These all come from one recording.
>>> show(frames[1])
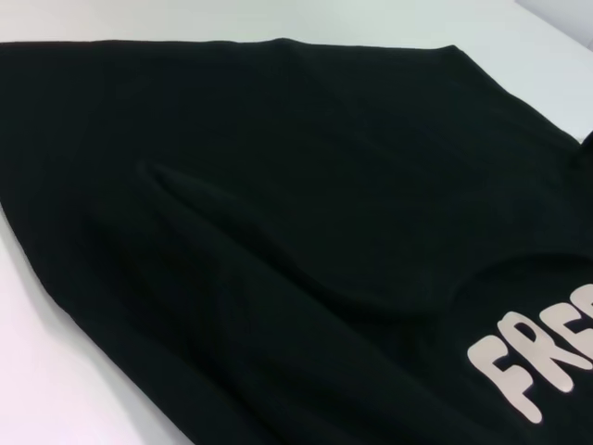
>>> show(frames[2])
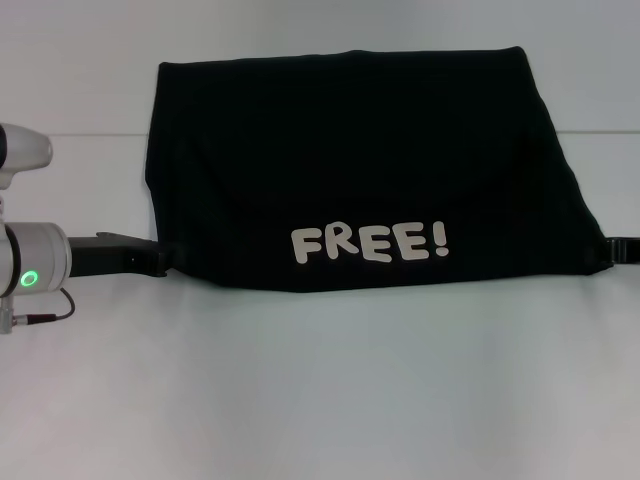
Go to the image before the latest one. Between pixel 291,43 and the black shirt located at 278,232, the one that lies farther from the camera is pixel 291,43.
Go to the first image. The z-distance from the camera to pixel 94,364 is 22.6 cm.
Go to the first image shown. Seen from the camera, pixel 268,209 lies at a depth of 32.7 cm.
